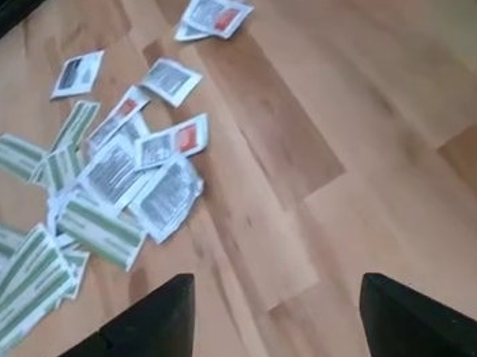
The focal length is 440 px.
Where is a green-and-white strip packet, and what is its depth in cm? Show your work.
Location: (14, 154)
Opposite edges: (8, 170), (25, 141)
Size in pixels = √((25 - 8)² + (170 - 141)²) = 34 px
True size ≈ 3.3 cm
Depth = focal length · true size / size in pixels = 440 · 3.3 / 34 = 42.7 cm
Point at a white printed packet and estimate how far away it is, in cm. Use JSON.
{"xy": [172, 79], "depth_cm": 35.8}
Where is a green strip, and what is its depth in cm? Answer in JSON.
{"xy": [132, 239], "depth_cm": 31.1}
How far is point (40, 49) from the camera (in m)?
0.497
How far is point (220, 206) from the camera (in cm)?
28.9
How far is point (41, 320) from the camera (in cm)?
32.2
